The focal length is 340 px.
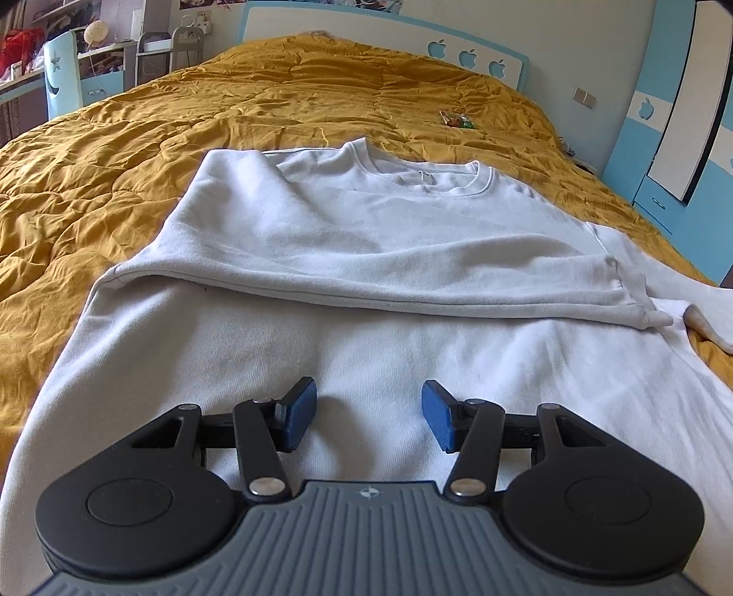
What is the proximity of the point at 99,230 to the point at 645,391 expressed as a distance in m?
0.383

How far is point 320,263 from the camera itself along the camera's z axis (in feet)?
0.686

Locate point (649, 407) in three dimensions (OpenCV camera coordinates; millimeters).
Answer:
(158, 58, 138)

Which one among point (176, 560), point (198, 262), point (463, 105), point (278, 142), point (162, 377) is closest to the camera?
point (176, 560)

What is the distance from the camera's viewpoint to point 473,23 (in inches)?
49.35

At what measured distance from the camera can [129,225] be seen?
7.85 inches

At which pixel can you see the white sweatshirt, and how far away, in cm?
[367, 257], 21.9 cm

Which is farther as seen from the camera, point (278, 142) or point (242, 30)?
point (242, 30)

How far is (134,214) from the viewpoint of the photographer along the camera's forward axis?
0.205m

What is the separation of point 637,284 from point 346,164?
32.8 centimetres

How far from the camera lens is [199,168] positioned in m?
0.293

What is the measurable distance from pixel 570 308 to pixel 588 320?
0.067ft

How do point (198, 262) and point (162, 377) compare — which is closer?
point (162, 377)

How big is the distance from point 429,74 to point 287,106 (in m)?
0.873

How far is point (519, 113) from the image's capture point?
47.78 inches

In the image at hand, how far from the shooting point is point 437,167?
0.415 m

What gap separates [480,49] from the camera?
1321 millimetres

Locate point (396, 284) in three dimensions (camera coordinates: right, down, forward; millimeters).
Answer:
(16, -13, 204)
